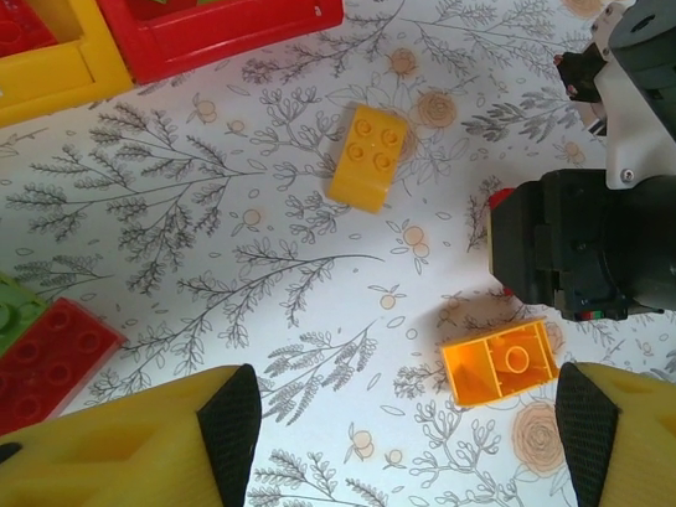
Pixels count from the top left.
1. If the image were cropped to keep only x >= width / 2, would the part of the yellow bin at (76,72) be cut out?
yes
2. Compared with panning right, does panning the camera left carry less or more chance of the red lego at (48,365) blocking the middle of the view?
more
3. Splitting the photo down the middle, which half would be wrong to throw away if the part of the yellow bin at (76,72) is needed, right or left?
left
